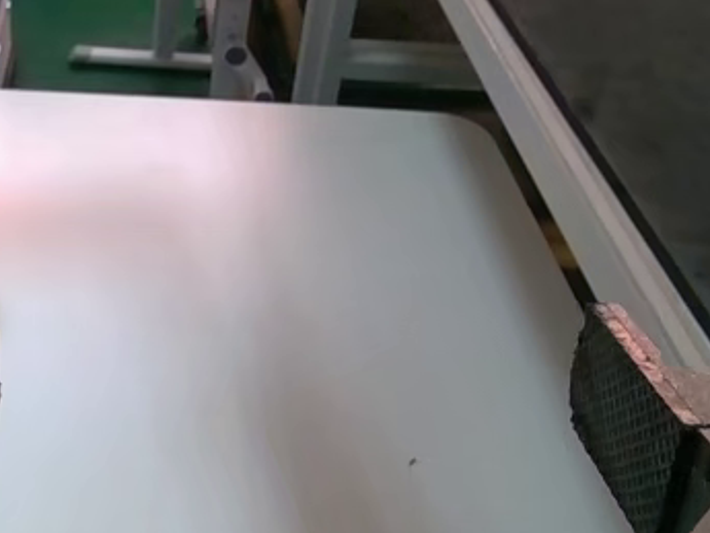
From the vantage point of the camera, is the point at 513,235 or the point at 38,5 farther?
the point at 38,5

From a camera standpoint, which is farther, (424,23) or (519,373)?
(424,23)

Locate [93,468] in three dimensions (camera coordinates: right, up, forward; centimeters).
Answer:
(-16.0, -12.4, 53.3)

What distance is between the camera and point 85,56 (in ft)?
7.792

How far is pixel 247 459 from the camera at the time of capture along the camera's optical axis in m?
0.557

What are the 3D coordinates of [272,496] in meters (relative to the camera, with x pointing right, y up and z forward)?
(-0.051, -0.139, 0.539)

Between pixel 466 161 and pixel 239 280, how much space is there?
0.266m

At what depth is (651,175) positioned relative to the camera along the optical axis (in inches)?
18.46

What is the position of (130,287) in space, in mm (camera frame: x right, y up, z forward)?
(-168, -15, 654)

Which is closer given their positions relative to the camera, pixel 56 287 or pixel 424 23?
pixel 56 287

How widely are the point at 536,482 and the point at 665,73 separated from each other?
26.0cm

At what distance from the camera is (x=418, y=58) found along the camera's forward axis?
3.897 ft

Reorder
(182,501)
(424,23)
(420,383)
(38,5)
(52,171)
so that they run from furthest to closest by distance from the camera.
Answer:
(38,5)
(424,23)
(52,171)
(420,383)
(182,501)

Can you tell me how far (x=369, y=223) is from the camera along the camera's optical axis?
752 mm

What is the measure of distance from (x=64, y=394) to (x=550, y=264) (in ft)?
1.289

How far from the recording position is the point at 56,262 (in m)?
0.663

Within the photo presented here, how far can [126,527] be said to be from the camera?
50.6 centimetres

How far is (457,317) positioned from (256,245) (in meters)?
0.165

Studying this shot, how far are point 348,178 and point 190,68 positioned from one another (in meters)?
1.791

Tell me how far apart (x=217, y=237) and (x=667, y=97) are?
34.1 cm

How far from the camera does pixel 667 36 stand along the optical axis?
60.6cm

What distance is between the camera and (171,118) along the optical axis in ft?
2.727

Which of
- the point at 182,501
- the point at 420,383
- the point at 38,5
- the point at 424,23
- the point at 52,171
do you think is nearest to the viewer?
the point at 182,501
